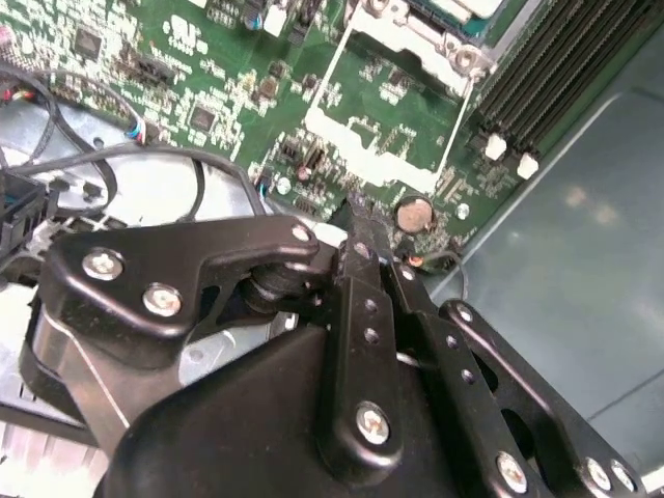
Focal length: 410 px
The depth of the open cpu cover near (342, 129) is 16.4 cm.
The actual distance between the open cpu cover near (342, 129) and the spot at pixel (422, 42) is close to 5.7 cm.
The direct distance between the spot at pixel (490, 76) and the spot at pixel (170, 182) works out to 17.9 cm.
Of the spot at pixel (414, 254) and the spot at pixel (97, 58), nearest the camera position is the spot at pixel (97, 58).
